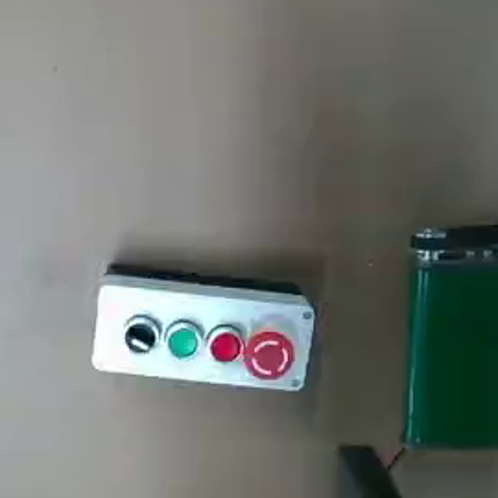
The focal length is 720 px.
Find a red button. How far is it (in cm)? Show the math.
Position in the image: (270, 353)
Opposite edges: (246, 355), (294, 355)
Size in pixels = 294 − 246 = 48 px
Actual size ≈ 3.7 cm
Depth = focal length × actual size ÷ size in pixels = 720 × 3.7 ÷ 48 = 55.5 cm
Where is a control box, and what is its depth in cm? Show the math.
Position in the image: (229, 332)
Opposite edges: (96, 317), (312, 340)
Size in pixels = √((312 − 96)² + (340 − 317)²) = 217 px
Actual size ≈ 17.1 cm
Depth = focal length × actual size ÷ size in pixels = 720 × 17.1 ÷ 217 = 56.7 cm
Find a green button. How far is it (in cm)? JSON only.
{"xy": [185, 338], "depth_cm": 55.3}
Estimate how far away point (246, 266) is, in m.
0.622
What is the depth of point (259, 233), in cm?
61.7
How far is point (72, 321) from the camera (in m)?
0.629
